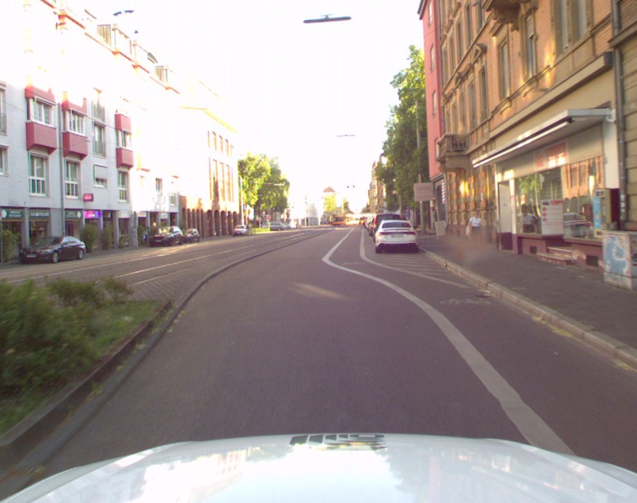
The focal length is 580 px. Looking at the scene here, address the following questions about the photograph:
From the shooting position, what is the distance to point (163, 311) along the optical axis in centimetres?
913

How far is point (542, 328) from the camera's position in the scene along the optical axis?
817 centimetres

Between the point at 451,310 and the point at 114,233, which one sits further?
the point at 114,233

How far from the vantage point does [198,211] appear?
69.5 metres

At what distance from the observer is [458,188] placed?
3162 centimetres

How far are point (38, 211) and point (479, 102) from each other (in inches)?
1125

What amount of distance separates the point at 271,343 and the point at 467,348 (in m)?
2.43

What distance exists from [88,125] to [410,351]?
4047 cm

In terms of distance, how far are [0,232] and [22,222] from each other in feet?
12.4

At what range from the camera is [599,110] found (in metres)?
11.7

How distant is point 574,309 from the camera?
868 cm

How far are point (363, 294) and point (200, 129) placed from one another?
6332 centimetres

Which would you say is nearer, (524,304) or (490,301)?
(524,304)

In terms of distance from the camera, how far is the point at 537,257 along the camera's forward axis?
17213 mm

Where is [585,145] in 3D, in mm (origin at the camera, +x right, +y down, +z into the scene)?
(6254, -2465, 13241)

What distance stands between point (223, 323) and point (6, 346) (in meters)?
4.24

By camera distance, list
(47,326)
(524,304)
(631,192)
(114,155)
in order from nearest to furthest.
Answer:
1. (47,326)
2. (524,304)
3. (631,192)
4. (114,155)

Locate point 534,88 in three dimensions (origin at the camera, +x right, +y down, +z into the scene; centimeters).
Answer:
(638, -476, 1661)

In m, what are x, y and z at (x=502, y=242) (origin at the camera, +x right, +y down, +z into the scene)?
(7.09, -0.36, 22.04)

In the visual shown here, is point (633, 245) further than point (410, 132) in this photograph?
No

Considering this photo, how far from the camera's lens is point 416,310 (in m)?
9.89

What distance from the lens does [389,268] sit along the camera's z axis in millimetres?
18541

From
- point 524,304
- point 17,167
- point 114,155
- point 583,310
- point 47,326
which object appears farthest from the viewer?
point 114,155
